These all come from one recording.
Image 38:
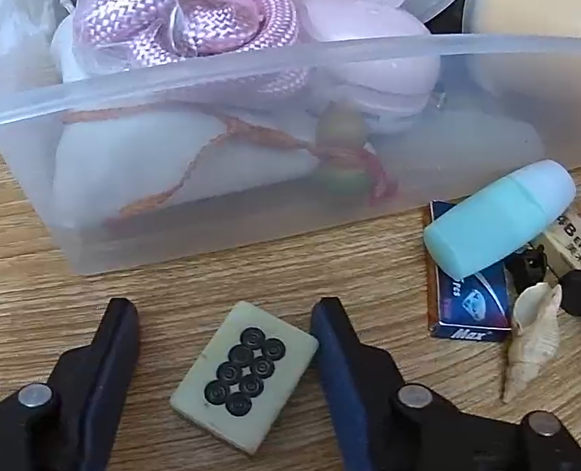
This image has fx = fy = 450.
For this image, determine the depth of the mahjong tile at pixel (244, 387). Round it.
~4 inches
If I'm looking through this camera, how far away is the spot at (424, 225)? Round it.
~6 inches
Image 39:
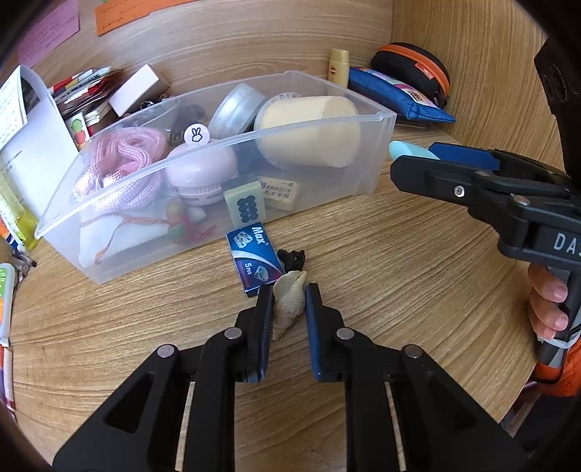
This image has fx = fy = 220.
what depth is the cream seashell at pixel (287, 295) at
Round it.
~5 inches
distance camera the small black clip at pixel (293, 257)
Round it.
~5 inches
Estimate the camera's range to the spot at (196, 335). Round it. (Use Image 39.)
~4 inches
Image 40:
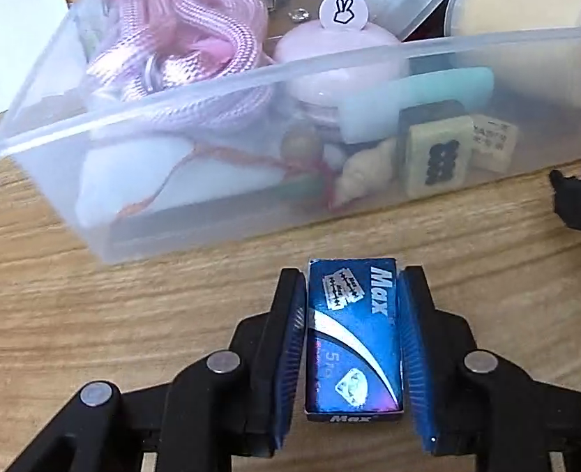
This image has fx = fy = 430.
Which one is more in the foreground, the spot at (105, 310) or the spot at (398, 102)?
the spot at (398, 102)
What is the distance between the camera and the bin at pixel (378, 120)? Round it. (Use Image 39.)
~5 inches
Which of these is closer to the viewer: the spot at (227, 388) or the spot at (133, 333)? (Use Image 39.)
the spot at (227, 388)
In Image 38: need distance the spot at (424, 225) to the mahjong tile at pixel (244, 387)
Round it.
~3 inches
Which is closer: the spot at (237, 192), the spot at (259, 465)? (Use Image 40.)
the spot at (259, 465)
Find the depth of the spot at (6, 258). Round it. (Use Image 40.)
~7 inches
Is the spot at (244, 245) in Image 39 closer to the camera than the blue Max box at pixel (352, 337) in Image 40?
no
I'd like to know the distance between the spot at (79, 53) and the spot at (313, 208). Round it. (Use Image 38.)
~3 inches
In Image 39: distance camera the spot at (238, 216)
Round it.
~6 inches
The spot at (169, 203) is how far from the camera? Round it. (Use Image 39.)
~4 inches
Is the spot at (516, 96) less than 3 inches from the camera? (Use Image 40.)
no
